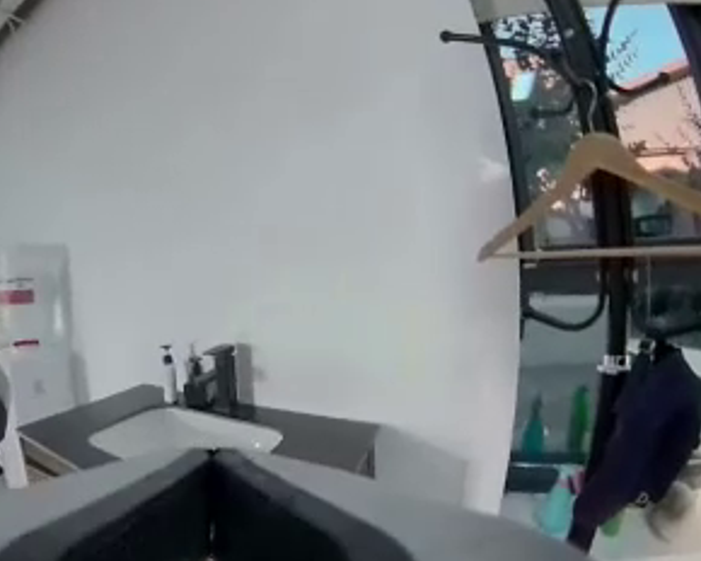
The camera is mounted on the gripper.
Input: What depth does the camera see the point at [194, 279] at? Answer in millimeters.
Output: I'd say 984 millimeters.
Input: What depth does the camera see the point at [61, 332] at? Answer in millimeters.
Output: I'd say 1148 millimeters.
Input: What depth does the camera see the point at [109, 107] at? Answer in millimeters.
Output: I'd say 1041 millimeters.
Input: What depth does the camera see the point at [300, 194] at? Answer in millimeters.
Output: I'd say 888 millimeters.
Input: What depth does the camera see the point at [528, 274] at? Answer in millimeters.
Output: I'd say 1037 millimeters.
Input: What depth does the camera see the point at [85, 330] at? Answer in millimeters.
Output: I'd say 1134 millimeters.
